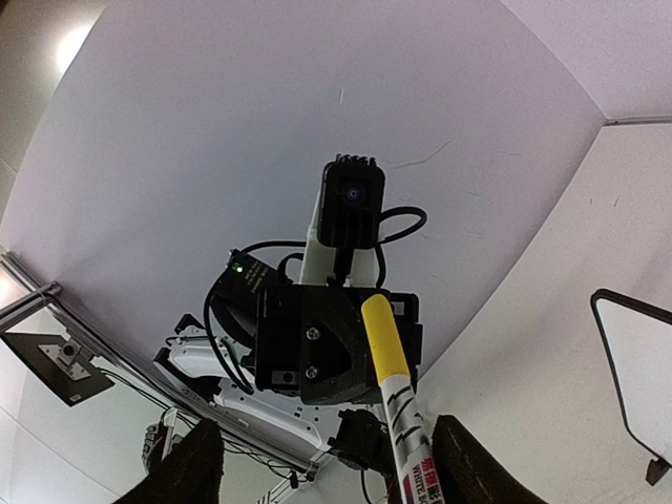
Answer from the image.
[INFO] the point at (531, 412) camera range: 16.0 inches.
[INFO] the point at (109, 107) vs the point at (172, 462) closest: The point at (172, 462).
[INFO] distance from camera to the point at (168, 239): 25.0 inches.
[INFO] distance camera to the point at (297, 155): 24.0 inches.
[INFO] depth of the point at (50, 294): 24.1 inches.
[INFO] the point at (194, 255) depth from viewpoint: 25.3 inches.
